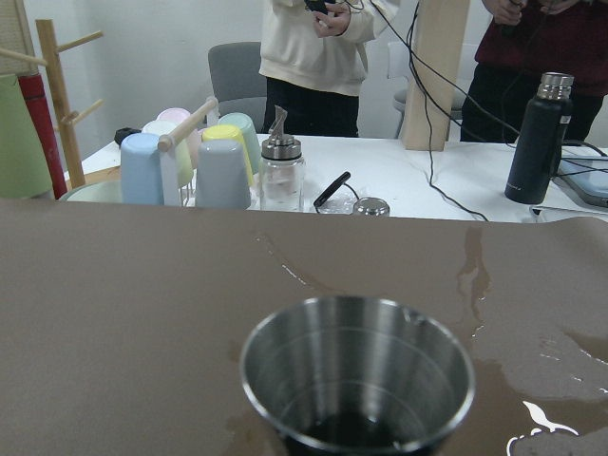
Operator: In this picture, how far from the camera is the point at x=86, y=394? A rough figure will do.
Robot: 11 inches.
Operator: Which one is less deep in the scene, the point at x=22, y=188 or the point at x=426, y=110?
Robot: The point at x=22, y=188.
Operator: Please determine how far apart the point at x=22, y=188 and the point at x=572, y=237 are. A rough figure will do.
Robot: 26 inches.
Operator: Depth-wise, the point at x=572, y=237 or the point at x=35, y=132: which comes first?
Robot: The point at x=572, y=237.
Operator: Let me know the depth of the point at x=101, y=269. A rough figure will do.
Robot: 16 inches.
Operator: Camera distance of the point at x=237, y=104? A rough figure will do.
Robot: 80 inches.
Operator: Estimate the distance that separates the point at x=86, y=394 and the point at x=237, y=104. A rough figure will do.
Robot: 75 inches.
